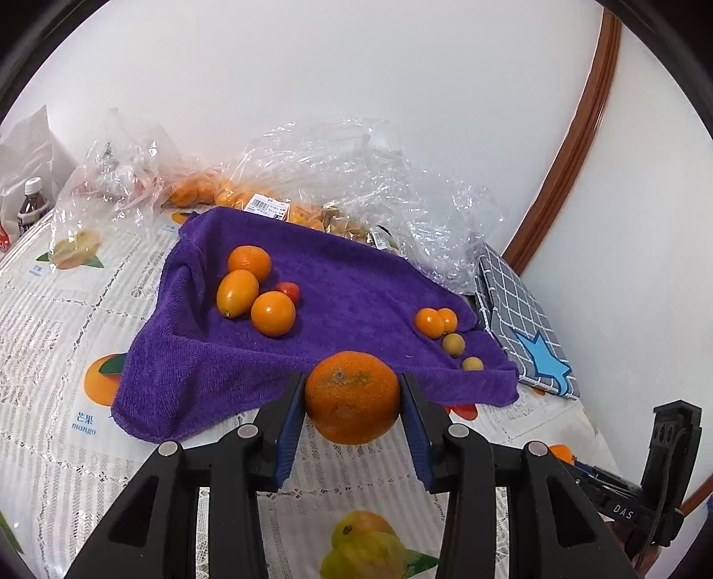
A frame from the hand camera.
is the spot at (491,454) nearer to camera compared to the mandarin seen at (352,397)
Yes
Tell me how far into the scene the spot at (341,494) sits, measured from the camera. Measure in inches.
5.3 in
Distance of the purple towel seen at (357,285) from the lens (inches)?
13.0 in
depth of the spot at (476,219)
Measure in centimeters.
37.3 cm
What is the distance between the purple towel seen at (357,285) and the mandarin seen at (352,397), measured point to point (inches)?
9.4 in
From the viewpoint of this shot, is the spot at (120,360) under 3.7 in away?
No
